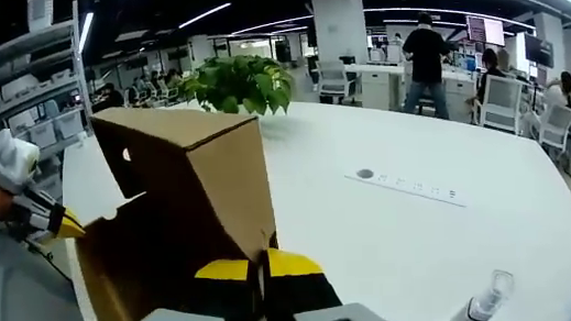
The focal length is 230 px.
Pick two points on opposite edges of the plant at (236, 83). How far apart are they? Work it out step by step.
Physical size ≈ 36.7 cm
Endpoints: (182, 80), (291, 87)
Size in the image = √((291 − 182)² + (87 − 80)²) = 109 px
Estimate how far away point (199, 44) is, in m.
5.803
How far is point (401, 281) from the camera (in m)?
0.228
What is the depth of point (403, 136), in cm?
64.6
